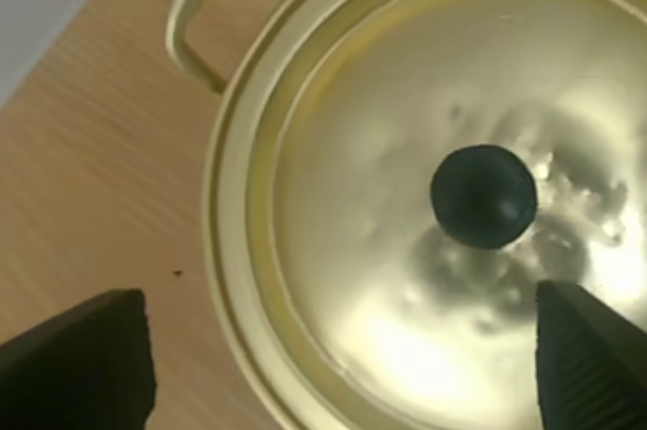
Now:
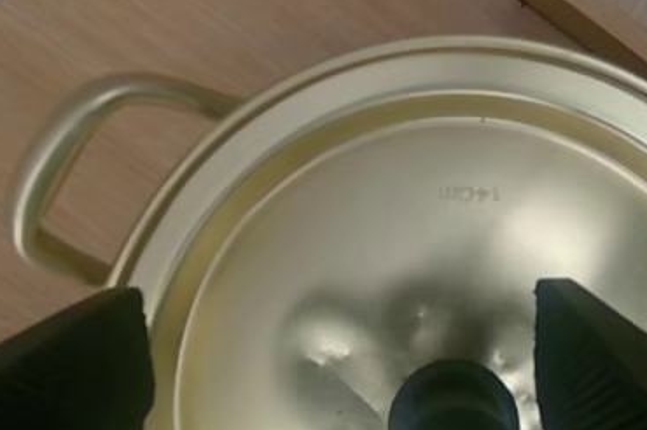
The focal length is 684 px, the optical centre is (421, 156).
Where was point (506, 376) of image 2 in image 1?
[530, 163]
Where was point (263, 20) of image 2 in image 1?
out of view
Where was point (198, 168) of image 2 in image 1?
[301, 3]
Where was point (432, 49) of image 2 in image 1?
out of view
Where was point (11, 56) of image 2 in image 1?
out of view
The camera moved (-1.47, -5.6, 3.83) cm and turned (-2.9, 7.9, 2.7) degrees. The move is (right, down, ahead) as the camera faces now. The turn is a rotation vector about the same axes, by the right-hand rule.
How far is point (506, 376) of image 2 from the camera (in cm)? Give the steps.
Same point in image 1: (530, 163)
Lens distortion: small
With the camera's turn undone = (530, 163) rotated by (2.9, -7.9, -2.7) degrees = (434, 126)
Disparity in y = 126 - 376 = -250 px
Pixels from centre = 126 - 156 = -30 px
Depth = (focal length × move down - pixels from centre × move ahead) / disparity = (684 × (-5.6) - (-30) × 3.83) / (-250) = (-3830.4 - (-114.9)) / (-250) = -3715.5 / (-250) = 14.9 cm
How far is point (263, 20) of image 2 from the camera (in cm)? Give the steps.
Same point in image 1: out of view, so can't triangulate
Depth ≈ 23.2 cm
